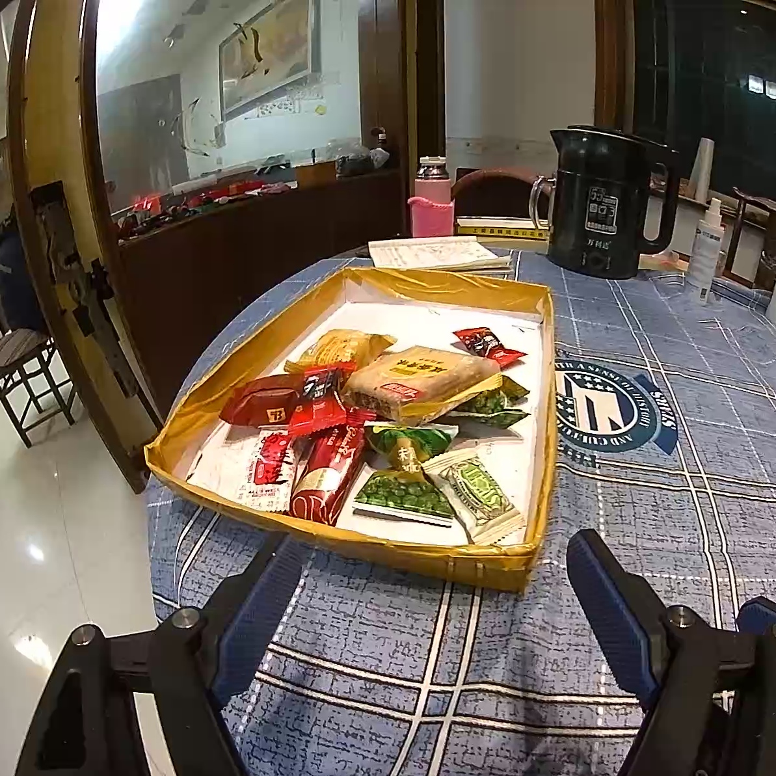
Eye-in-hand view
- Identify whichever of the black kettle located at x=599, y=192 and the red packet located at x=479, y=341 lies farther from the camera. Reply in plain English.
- Between the black kettle located at x=599, y=192 and the red packet located at x=479, y=341, the greater distance from the camera belongs to the black kettle.
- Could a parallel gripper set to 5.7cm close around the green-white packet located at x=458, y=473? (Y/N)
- Y
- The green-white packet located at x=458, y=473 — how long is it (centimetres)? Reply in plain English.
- Lengthwise, the green-white packet located at x=458, y=473 comes in at around 5.5cm.
